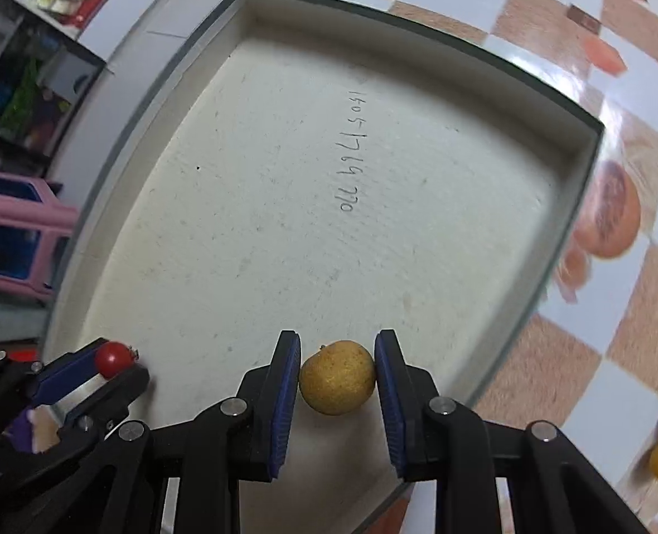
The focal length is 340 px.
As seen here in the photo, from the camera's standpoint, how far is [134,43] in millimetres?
1020

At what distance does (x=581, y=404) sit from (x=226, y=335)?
18.0cm

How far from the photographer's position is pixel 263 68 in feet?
0.57

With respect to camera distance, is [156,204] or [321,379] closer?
[321,379]

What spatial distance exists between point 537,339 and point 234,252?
15.1 cm

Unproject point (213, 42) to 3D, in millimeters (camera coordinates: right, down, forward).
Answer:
(-69, -132, 163)

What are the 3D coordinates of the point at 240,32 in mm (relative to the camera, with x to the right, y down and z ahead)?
(-57, -146, 174)

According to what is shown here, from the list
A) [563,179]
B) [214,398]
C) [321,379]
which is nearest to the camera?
[321,379]

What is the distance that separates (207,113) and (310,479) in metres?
0.21

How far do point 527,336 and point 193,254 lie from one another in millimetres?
170

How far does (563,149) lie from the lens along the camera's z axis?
0.13 metres

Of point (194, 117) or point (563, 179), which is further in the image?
point (194, 117)

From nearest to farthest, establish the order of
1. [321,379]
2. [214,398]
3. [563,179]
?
[321,379], [563,179], [214,398]

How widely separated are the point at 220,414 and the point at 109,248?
16.6 cm

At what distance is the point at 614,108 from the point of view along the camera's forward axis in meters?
0.13

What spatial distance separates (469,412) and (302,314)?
9.5 centimetres

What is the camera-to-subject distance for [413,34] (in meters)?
0.13

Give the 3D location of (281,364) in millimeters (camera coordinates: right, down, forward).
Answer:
(-14, 29, 99)

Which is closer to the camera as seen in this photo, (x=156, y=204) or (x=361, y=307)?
(x=361, y=307)

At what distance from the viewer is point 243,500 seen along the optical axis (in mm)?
157

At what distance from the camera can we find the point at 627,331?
118 millimetres

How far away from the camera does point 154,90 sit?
0.15m

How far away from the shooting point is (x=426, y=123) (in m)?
0.15
